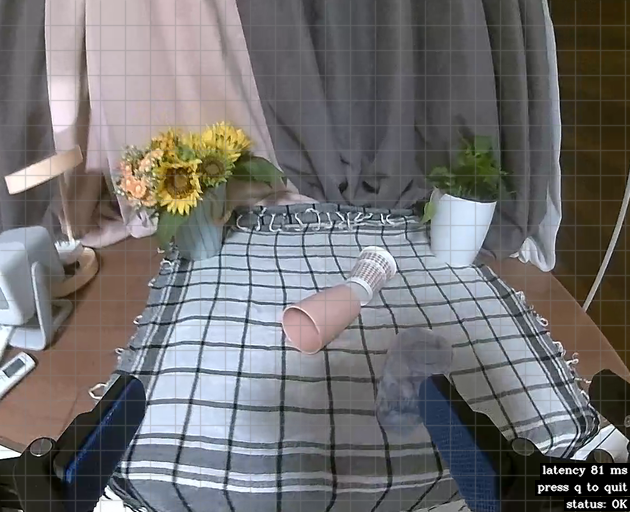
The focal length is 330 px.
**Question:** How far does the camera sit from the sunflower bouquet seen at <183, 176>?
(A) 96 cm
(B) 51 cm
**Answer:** (B) 51 cm

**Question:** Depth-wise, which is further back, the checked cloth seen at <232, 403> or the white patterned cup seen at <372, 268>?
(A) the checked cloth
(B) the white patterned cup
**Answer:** (B) the white patterned cup

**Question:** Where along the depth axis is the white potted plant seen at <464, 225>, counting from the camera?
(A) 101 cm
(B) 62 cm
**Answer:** (B) 62 cm

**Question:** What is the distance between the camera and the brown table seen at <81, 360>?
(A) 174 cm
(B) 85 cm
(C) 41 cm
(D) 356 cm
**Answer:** (C) 41 cm

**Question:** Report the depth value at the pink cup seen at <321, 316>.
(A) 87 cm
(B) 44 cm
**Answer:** (B) 44 cm

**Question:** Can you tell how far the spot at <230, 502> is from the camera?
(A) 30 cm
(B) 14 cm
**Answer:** (A) 30 cm

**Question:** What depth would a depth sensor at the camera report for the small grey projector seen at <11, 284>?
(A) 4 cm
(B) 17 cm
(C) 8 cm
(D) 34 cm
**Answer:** (D) 34 cm

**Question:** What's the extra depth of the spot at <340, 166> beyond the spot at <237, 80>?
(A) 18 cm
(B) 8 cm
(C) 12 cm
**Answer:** (C) 12 cm

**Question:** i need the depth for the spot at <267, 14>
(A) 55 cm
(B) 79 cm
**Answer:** (A) 55 cm

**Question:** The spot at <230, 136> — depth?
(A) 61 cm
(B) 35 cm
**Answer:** (A) 61 cm

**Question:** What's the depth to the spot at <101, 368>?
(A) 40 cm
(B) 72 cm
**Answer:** (A) 40 cm

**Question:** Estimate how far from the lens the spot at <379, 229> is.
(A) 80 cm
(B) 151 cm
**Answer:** (A) 80 cm

